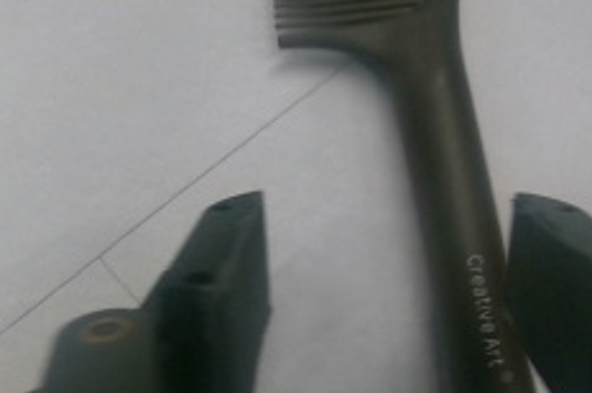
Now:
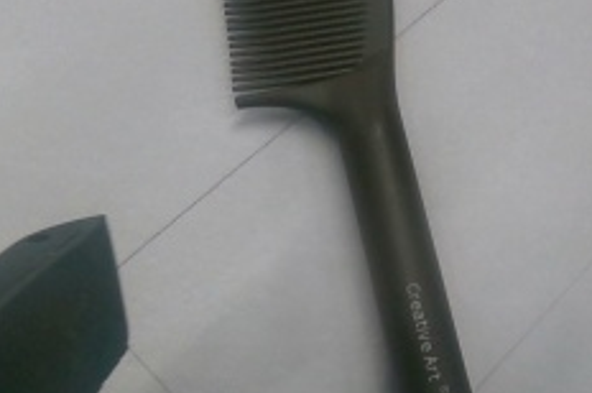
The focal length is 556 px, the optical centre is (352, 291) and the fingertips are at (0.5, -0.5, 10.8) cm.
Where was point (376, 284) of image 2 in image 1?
[431, 254]
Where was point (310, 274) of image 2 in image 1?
[353, 240]
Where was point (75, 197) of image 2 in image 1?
[95, 143]
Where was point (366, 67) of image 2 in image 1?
[427, 7]
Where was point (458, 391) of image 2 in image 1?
[521, 379]
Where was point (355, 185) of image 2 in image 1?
[412, 140]
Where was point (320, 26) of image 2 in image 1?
out of view
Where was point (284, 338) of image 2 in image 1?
[323, 311]
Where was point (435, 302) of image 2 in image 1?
[498, 277]
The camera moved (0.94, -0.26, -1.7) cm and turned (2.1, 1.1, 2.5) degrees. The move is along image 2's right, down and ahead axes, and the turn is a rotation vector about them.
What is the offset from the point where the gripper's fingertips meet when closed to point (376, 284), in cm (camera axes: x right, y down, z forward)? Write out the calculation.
In image 1: (431, 254)
Lens distortion: small
Without the rotation = (431, 254) rotated by (-2.1, -1.1, -2.5) degrees = (419, 271)
Parallax in x = 419 - 376 = 43 px
Pixels from centre = 419 - 352 = 67 px
Depth = (focal length * move right - pixels from centre * move ahead) / parallax = (556 * 0.94 - 67 * (-1.7)) / 43 = (522.64 - (-113.9)) / 43 = 636.54 / 43 = 14.8 cm
Right of the camera = (x - centre x) * depth / focal length = (376 - 352) * 14.8 / 556 = 0.6 cm
Down from the camera = (y - centre y) * depth / focal length = (284 - 291) * 14.8 / 556 = -0.2 cm
From the fingertips = (right, down, depth) - fingertips = (0.6, -0.2, 14.8) - (0.5, -0.5, 10.8) = (0.1, 0.3, 4.0) cm
If I closed now, would that point be between the fingertips? no
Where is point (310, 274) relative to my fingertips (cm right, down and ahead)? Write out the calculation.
In image 1: (353, 240)
Lens distortion: small
Without the rotation = (353, 240) rotated by (-2.1, -1.1, -2.5) degrees = (341, 261)
Parallax in x = 341 - 310 = 31 px
Pixels from centre = 341 - 352 = -11 px
Depth = (focal length * move right - pixels from centre * move ahead) / parallax = (556 * 0.94 - (-11) * (-1.7)) / 31 = (522.64 - 18.7) / 31 = 503.94 / 31 = 16.3 cm
Right of the camera = (x - centre x) * depth / focal length = (310 - 352) * 16.3 / 556 = -1.2 cm
Down from the camera = (y - centre y) * depth / focal length = (274 - 291) * 16.3 / 556 = -0.5 cm
From the fingertips = (right, down, depth) - fingertips = (-1.2, -0.5, 16.3) - (0.5, -0.5, 10.8) = (-1.7, 0.0, 5.5) cm
If I closed now, would that point be between the fingertips? no
